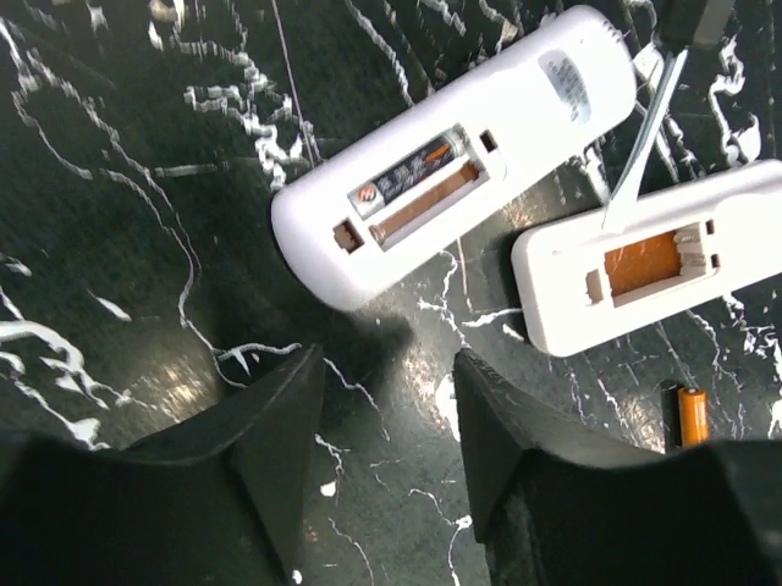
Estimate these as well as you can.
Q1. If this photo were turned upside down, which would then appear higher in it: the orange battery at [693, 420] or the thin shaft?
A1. The orange battery.

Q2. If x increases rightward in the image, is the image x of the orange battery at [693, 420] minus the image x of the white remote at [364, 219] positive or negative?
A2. Positive.

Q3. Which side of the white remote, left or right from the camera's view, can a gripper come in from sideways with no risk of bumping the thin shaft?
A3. Left.

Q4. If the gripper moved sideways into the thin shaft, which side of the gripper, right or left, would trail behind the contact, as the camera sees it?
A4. Left.

